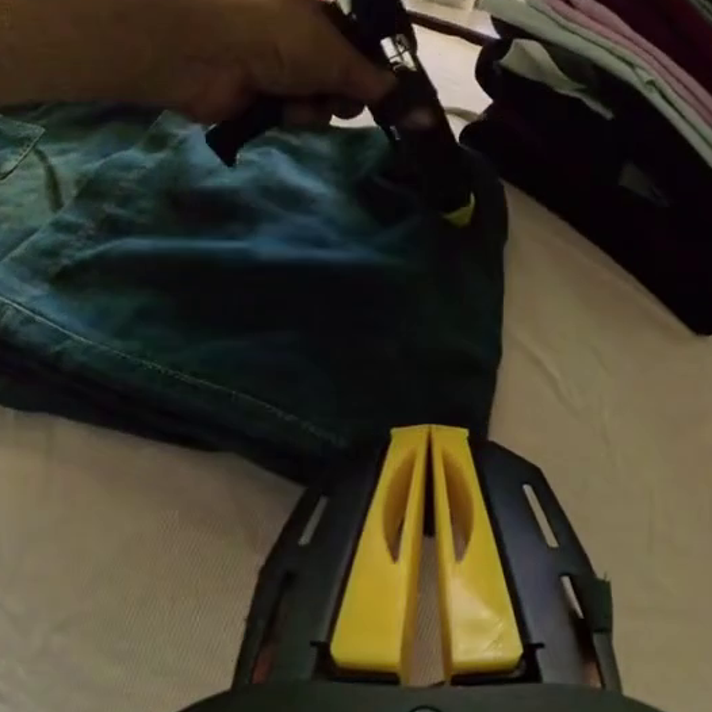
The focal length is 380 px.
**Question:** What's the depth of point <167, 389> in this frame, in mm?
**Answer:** It's roughly 176 millimeters from the lens.

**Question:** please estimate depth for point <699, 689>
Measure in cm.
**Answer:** About 12.5 centimeters.

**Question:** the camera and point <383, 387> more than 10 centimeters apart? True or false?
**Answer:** true

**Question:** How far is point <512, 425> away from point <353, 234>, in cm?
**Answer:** Around 15.9 centimeters.

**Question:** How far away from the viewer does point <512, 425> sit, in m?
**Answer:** Depth: 0.222 meters.

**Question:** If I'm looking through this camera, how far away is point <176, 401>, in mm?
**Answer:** It's about 175 millimeters away.

